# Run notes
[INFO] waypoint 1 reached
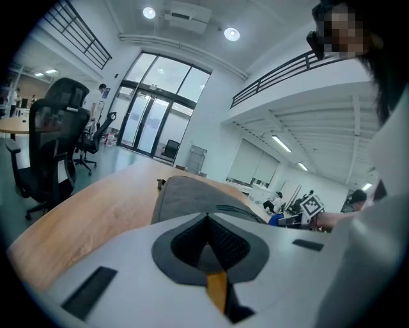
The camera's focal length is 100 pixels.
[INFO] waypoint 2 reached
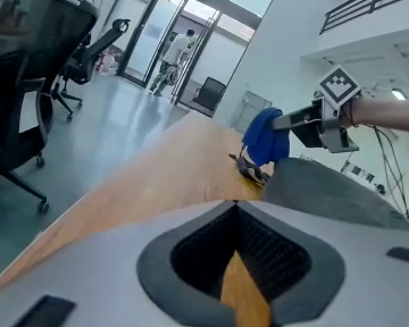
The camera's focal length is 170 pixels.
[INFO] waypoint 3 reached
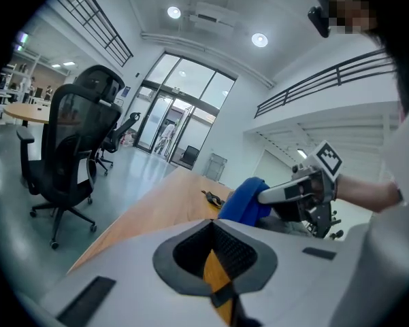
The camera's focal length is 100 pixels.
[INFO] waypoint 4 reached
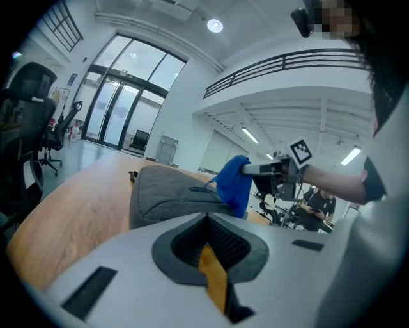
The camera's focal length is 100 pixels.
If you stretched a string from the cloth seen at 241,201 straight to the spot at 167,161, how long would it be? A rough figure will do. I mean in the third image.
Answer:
14 ft
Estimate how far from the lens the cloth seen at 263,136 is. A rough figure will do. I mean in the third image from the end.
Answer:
1 ft
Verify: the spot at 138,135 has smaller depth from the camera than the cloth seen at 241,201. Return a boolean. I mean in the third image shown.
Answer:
false
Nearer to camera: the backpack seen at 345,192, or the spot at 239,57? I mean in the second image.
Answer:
the backpack seen at 345,192
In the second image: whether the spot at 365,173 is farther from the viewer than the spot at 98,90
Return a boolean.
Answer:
true
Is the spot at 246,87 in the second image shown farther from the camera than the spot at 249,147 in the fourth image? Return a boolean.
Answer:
false
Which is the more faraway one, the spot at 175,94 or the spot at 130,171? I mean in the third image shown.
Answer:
the spot at 175,94
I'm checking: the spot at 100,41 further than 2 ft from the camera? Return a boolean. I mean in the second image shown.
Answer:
true
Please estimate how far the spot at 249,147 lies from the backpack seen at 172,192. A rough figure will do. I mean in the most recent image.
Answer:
21 ft
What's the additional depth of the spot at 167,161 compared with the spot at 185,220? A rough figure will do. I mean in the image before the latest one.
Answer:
12 ft
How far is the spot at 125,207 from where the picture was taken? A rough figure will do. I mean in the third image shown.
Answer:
3 ft
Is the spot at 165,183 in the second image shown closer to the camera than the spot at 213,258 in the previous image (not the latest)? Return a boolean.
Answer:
false
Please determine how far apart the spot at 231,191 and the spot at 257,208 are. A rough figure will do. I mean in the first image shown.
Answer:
1 ft
